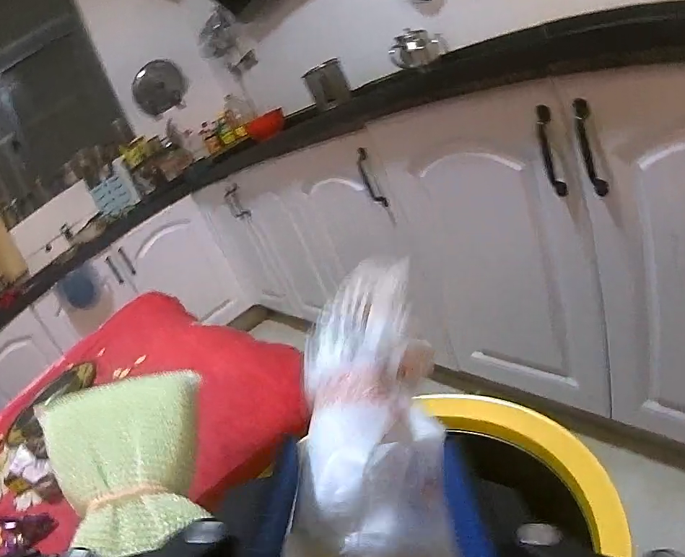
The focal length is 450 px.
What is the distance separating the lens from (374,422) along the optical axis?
4.74 inches

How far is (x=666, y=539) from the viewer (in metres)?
0.471

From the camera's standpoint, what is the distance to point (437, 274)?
2.849ft

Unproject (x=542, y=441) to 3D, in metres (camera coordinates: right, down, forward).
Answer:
(0.129, 0.103, 0.251)

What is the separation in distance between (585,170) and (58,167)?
2417 mm

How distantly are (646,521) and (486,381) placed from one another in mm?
518

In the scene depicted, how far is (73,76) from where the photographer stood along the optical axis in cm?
196.5

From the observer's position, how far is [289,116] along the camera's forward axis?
145.8 cm

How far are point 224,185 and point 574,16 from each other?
119.5cm

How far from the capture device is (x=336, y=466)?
10.9 centimetres

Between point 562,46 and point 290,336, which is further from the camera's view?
point 290,336

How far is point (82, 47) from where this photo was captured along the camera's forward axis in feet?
6.397

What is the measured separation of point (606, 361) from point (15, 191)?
263.0 centimetres

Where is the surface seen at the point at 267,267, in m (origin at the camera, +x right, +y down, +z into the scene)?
(-0.275, -0.043, 1.617)

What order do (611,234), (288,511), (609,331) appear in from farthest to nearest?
1. (609,331)
2. (611,234)
3. (288,511)

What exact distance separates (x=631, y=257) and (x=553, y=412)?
48.2 cm

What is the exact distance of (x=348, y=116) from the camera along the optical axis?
0.785 m

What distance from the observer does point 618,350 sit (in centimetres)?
58.7

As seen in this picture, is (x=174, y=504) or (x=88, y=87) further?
(x=88, y=87)

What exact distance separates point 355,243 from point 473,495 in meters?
0.971

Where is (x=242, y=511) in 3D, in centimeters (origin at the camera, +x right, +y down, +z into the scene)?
(-2.2, 4.9, 8.4)

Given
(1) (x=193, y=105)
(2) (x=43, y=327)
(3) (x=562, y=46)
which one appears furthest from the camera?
(1) (x=193, y=105)

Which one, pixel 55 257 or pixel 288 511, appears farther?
pixel 55 257
